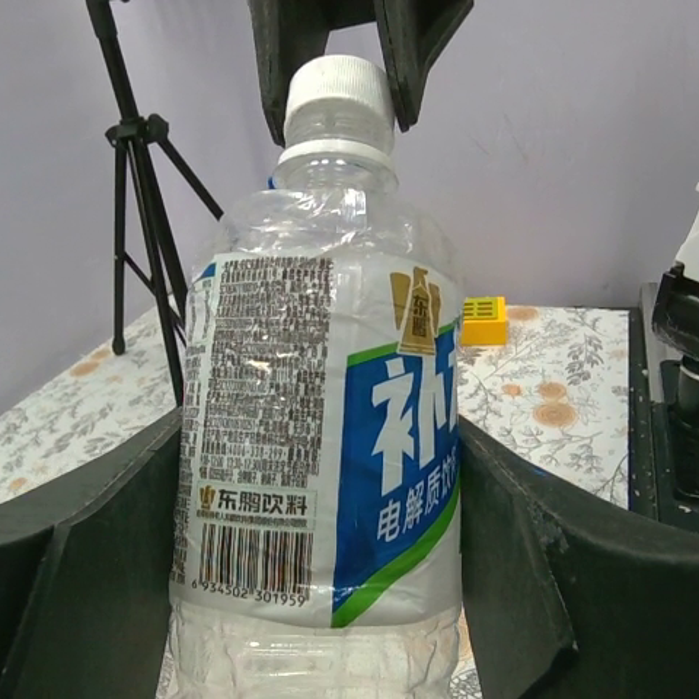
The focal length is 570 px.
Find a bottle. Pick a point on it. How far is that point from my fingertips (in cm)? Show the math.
Where the fingertips would meet: at (319, 424), depth ≈ 14.9 cm
Bottle: at (315, 574), depth ≈ 10.3 cm
Forward = object depth - fingertip depth = 10.3 - 14.9 = -4.6 cm
Right of the fingertips ≈ 0.0 cm
Down from the fingertips ≈ 2.2 cm
Distance = √(forward² + right² + down²) = √((-4.6)² + 0.0² + 2.2²) = 5.1 cm
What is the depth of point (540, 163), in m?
0.704
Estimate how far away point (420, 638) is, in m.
0.106
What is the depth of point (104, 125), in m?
0.865
